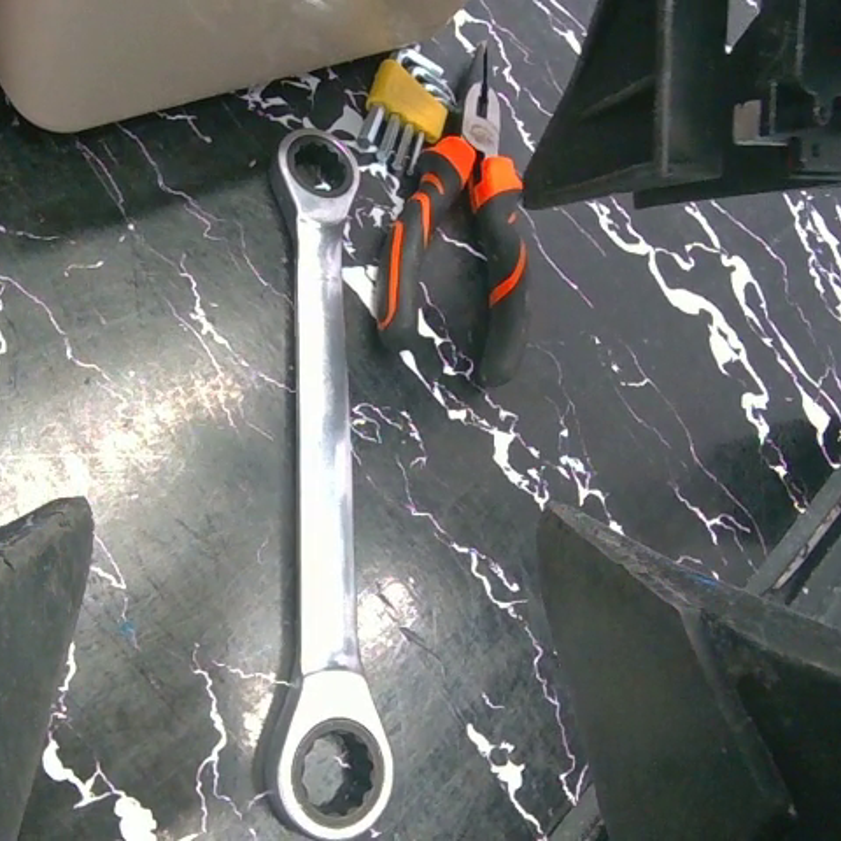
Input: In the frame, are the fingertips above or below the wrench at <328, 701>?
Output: above
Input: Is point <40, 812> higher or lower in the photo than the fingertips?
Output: lower
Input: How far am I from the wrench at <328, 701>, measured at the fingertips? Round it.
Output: 9 cm
